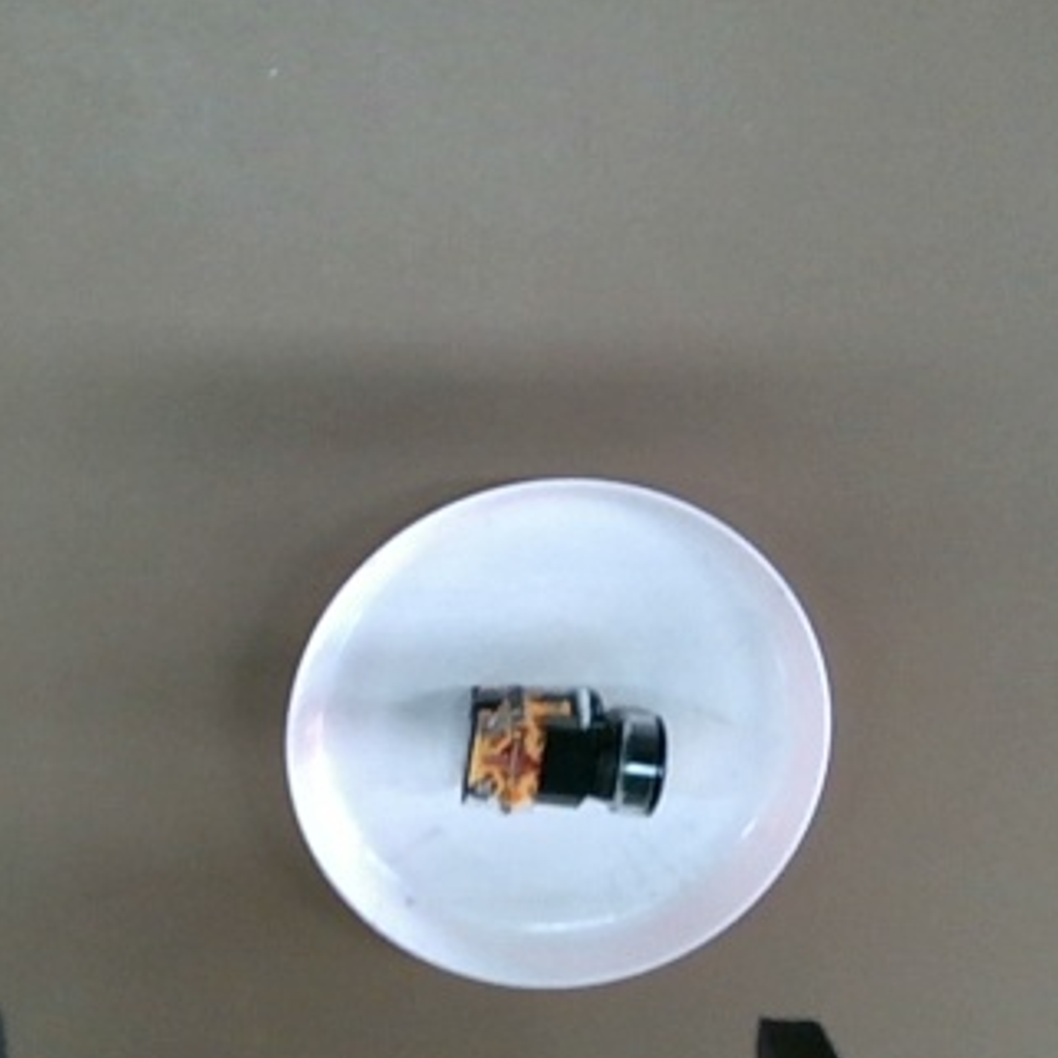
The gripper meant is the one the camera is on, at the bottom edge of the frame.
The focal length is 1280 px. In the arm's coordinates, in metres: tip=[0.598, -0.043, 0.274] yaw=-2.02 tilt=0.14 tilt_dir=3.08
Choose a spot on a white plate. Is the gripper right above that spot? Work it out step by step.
White plate: at (611, 588)
Where the gripper would land: (392, 574)
Offset right in the picture ≈ 0.074 m
Offset up in the picture ≈ -0.009 m
Picture right, in the arm's axes = (cos(yaw), sin(yaw)) = (cos(-2.02), sin(-2.02)) = (-0.434, -0.901)
Picture up, in the arm's axes = (-sin(yaw), cos(yaw)) = (0.901, -0.434)
Move = offset right × picture right + offset up × picture up = 0.074 × (-0.434, -0.901) + (-0.009) × (0.901, -0.434) = (-0.040, -0.063) m
Target = tip + move = (0.598, -0.043) + (-0.040, -0.063) = (0.558, -0.106) m
Distance to move = √((-0.040)² + (-0.063)²) = 0.075 m
Lined up (within 0.02 m)? 0.075 ≥ 0.02, so no
